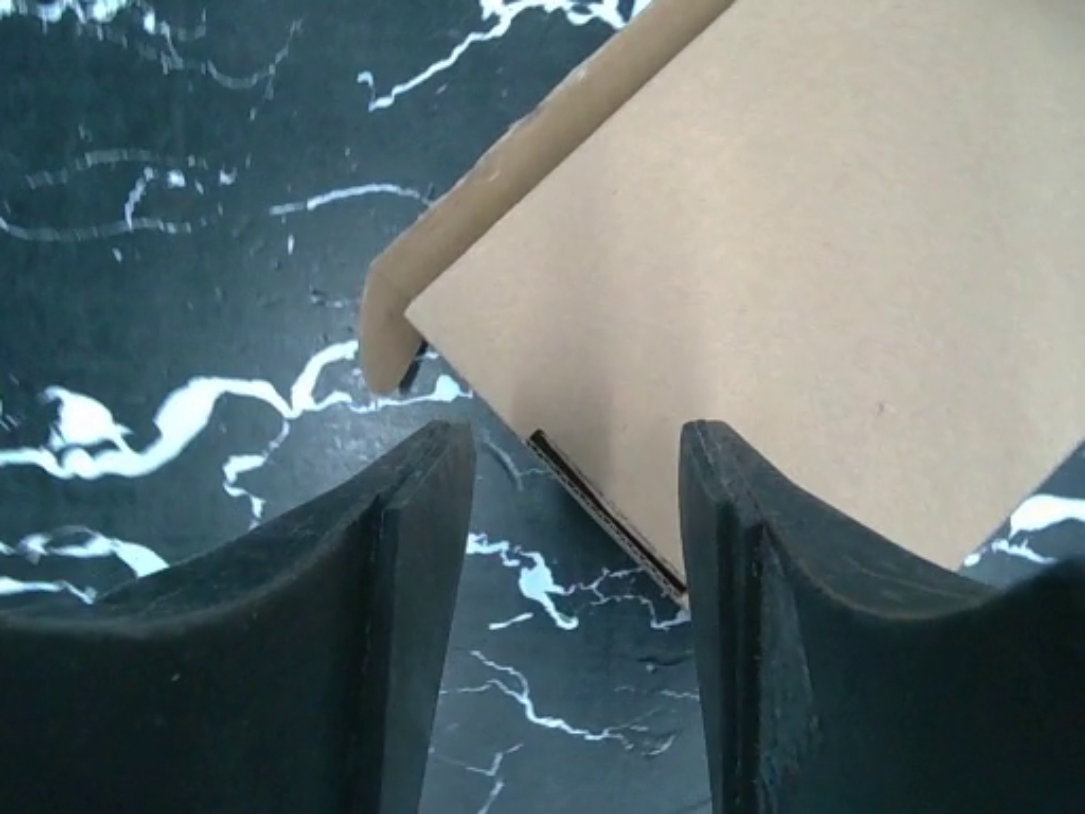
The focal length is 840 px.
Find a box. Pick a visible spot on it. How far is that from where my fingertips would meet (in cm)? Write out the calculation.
Where the fingertips would meet: at (568, 441), depth: about 14.9 cm
Box: at (931, 157), depth: about 19.5 cm
Ahead = object depth - fingertip depth = 19.5 - 14.9 = 4.6 cm
Right of the fingertips: about 8.3 cm
Down from the fingertips: about -6.1 cm
Distance = sqrt(ahead^2 + right^2 + down^2) = sqrt(4.6^2 + 8.3^2 + (-6.1)^2) = 11.3 cm
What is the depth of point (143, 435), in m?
0.220
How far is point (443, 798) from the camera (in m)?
0.217
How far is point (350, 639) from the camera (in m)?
0.085
